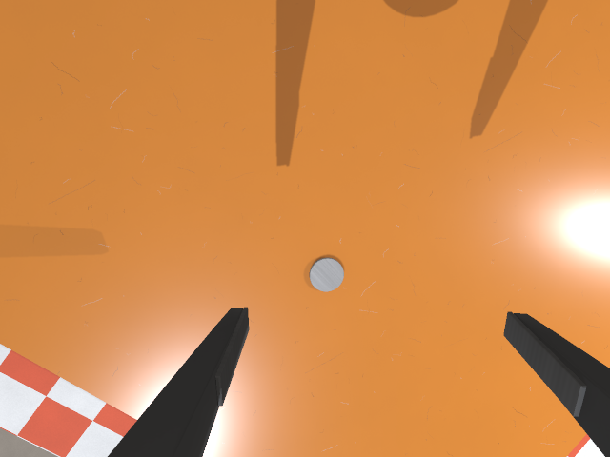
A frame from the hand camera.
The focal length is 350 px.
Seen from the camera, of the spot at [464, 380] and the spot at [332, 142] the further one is the spot at [464, 380].
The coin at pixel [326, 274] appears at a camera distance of 20.9cm.
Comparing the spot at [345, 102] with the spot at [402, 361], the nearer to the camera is the spot at [345, 102].
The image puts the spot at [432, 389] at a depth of 23.4cm.
